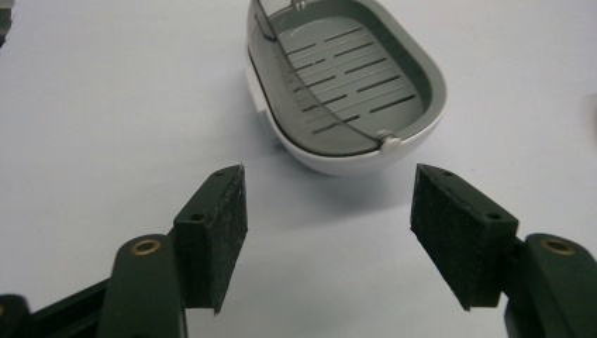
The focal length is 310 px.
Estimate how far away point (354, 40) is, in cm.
18.7
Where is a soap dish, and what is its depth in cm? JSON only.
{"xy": [348, 85], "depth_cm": 17.0}
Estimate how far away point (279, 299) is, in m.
0.130
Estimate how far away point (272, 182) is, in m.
0.166
